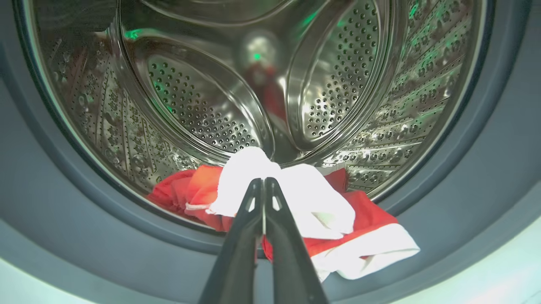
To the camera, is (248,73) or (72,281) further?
(248,73)

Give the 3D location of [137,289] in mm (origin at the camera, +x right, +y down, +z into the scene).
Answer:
(-83, 90, 123)

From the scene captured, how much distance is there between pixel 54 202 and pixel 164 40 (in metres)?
0.292

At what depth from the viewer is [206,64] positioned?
360mm

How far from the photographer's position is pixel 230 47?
342mm

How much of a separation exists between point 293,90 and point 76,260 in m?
0.345

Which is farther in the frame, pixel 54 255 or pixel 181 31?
pixel 181 31

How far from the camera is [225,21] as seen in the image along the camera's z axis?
0.312m

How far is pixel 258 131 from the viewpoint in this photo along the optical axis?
415mm

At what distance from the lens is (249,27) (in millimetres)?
321

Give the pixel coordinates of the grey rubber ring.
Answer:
[84, 218]

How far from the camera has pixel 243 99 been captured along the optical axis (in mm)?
391

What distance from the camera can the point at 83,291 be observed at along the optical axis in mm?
105

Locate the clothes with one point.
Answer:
(321, 211)

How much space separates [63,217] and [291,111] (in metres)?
0.337

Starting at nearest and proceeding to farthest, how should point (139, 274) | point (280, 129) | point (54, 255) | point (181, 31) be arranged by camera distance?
point (54, 255), point (139, 274), point (181, 31), point (280, 129)

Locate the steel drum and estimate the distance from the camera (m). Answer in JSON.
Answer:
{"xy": [202, 105], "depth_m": 0.385}

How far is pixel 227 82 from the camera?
378 millimetres

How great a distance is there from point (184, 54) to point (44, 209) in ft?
1.013

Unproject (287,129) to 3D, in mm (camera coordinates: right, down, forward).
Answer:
(34, -33, 405)
